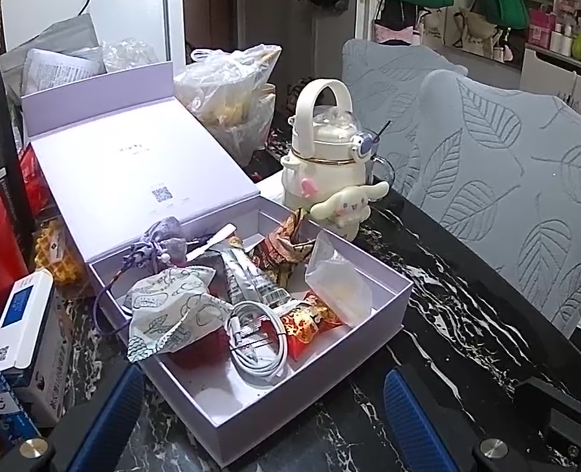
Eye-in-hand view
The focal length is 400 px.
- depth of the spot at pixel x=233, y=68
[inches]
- 22.4in
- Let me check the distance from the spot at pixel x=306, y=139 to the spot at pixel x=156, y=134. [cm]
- 21.0cm
